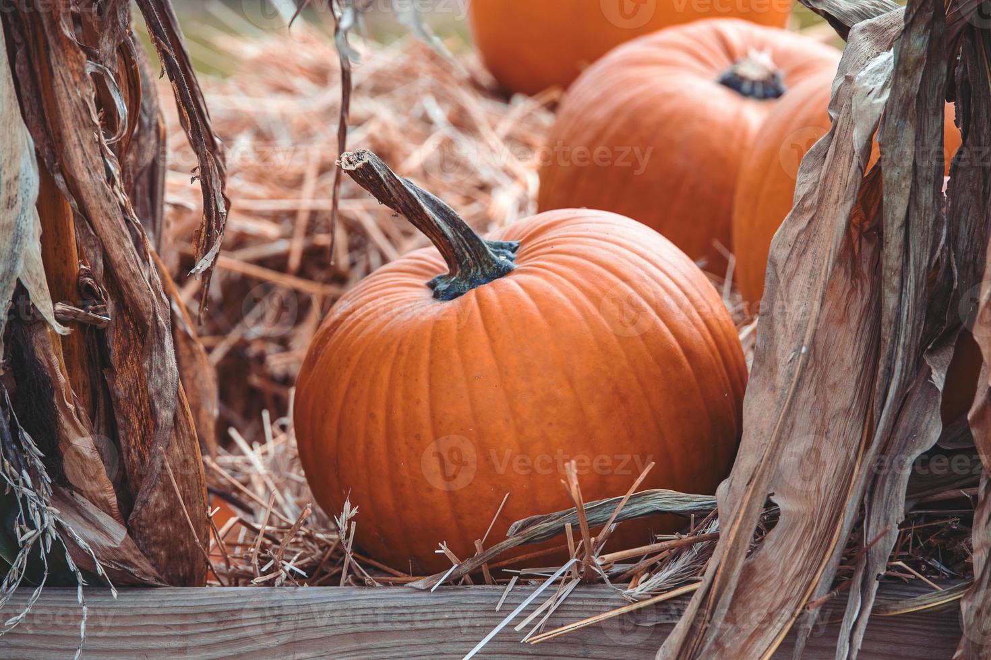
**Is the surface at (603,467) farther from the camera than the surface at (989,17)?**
Yes

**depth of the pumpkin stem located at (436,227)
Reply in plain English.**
From the look of it, the pumpkin stem located at (436,227) is 81.6 cm from the camera.

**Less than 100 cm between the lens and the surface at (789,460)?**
Yes

